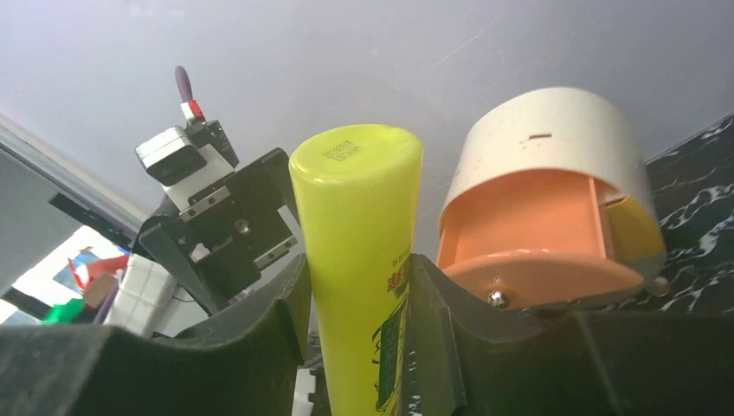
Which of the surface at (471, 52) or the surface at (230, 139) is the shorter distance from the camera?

surface at (471, 52)

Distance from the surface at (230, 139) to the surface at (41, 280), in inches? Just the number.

107.2

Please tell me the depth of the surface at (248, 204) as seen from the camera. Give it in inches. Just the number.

13.6

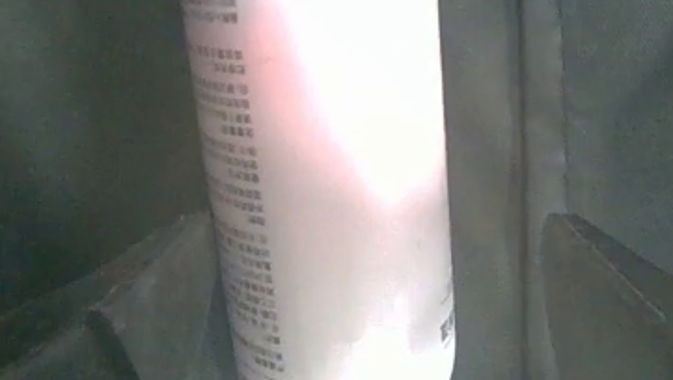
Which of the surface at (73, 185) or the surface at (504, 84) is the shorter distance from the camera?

surface at (73, 185)

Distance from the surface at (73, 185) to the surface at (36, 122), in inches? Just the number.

0.5

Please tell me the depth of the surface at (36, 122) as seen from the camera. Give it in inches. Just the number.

4.8

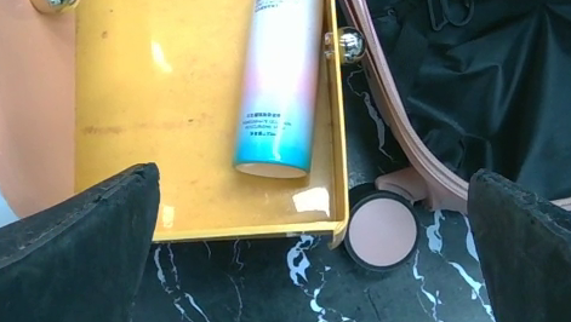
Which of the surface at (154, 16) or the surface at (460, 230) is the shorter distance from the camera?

surface at (154, 16)

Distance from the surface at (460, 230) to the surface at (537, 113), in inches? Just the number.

4.3

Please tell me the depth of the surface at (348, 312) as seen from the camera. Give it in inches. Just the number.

15.6

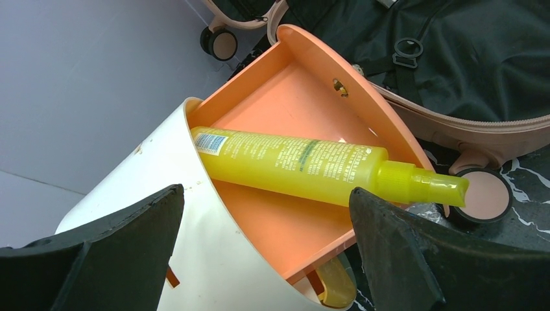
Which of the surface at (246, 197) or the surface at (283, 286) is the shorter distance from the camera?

surface at (283, 286)

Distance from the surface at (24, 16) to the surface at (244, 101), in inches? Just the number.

13.6

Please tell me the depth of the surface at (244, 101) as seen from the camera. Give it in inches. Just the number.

11.5

